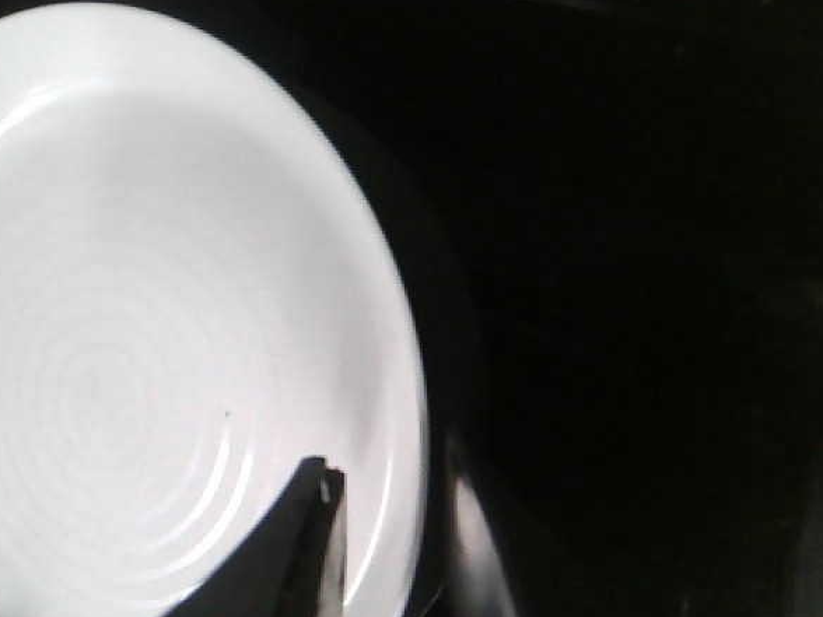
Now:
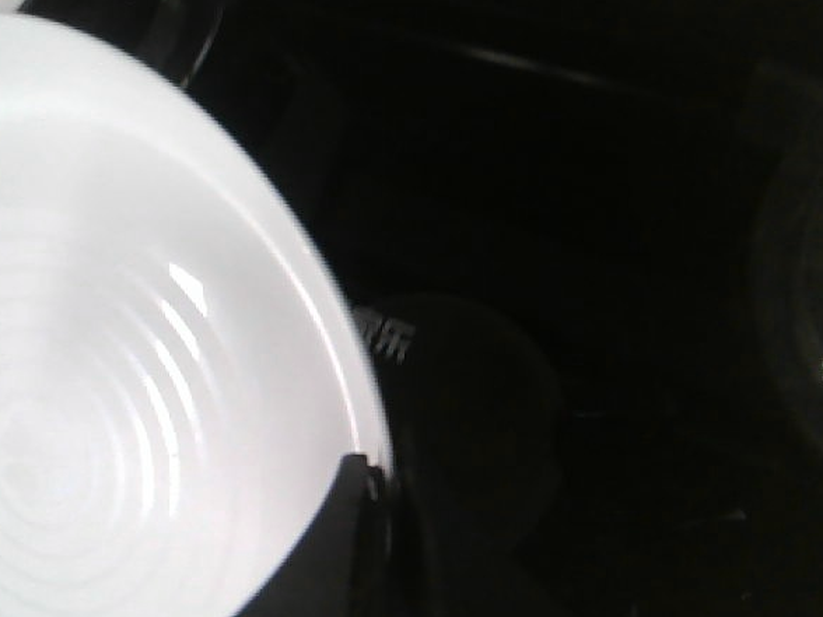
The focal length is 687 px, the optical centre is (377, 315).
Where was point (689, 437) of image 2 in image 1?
out of view
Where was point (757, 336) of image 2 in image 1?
out of view
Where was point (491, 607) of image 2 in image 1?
on the gripper
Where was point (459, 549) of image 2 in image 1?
on the gripper
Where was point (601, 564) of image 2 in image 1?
out of view
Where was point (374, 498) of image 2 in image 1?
on the gripper
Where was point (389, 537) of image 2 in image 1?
on the gripper
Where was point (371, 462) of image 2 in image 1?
on the gripper
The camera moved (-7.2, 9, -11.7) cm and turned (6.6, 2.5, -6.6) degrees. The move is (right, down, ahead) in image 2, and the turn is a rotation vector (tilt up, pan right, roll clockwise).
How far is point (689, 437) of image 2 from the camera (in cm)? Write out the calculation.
Match in image 1: out of view, so can't triangulate
Estimated depth ≈ 24.1 cm
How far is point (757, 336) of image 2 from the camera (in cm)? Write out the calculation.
Match in image 1: out of view, so can't triangulate
Estimated depth ≈ 23.8 cm
